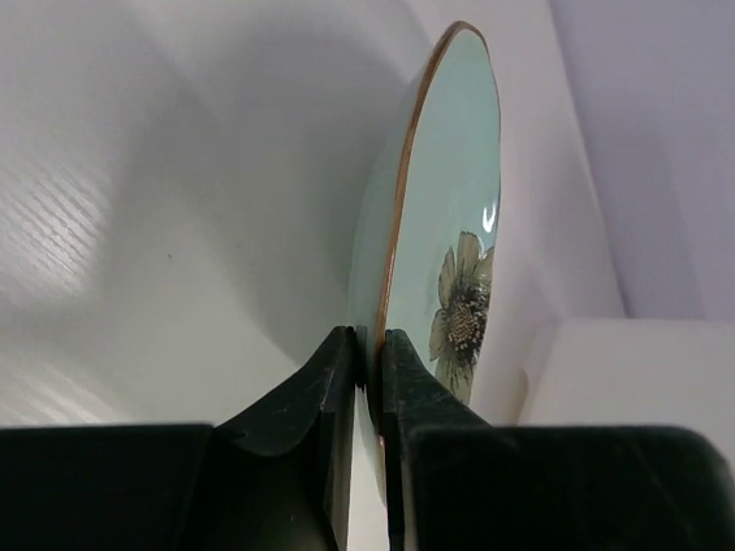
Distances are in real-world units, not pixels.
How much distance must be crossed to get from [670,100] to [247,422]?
17.20 inches

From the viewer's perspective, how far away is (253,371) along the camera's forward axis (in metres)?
0.206

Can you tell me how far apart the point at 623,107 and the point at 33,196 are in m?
0.425

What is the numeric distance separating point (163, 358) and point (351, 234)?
0.097 metres

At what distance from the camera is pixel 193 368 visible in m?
0.187

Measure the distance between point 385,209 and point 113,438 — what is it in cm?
10.3

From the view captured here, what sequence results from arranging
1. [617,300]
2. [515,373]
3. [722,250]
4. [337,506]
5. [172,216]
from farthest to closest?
[617,300], [722,250], [515,373], [172,216], [337,506]

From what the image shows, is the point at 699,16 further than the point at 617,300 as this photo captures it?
No

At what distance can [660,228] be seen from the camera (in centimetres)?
49.2

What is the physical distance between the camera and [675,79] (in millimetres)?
378

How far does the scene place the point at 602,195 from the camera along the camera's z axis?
493mm

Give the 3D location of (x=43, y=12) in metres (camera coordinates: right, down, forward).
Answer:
(-0.090, -0.073, 0.145)

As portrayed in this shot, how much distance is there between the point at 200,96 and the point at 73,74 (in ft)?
0.132

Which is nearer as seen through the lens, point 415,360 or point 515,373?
point 415,360

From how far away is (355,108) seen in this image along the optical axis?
0.232 meters

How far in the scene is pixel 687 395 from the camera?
0.993ft

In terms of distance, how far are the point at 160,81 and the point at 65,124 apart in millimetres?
34

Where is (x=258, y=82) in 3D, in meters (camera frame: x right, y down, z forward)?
(-0.042, -0.074, 0.197)

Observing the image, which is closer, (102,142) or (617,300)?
(102,142)

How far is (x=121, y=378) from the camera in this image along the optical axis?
0.553 ft

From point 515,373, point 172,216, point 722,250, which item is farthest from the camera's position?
point 722,250

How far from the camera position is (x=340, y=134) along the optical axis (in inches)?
8.93

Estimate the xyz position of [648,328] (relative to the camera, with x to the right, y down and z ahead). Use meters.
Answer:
(0.198, 0.037, 0.348)
